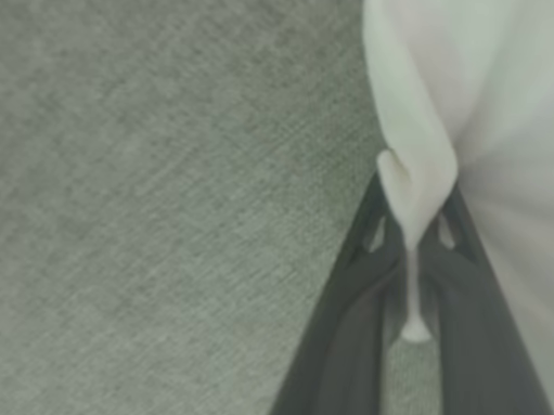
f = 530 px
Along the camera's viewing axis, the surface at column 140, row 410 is 147 millimeters out.
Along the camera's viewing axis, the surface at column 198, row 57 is 87 millimeters out.
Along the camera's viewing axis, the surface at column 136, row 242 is 115 millimeters out.
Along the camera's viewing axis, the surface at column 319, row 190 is 91 millimeters out.
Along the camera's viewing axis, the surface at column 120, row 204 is 111 millimeters out.
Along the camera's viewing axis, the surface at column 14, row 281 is 137 millimeters out.
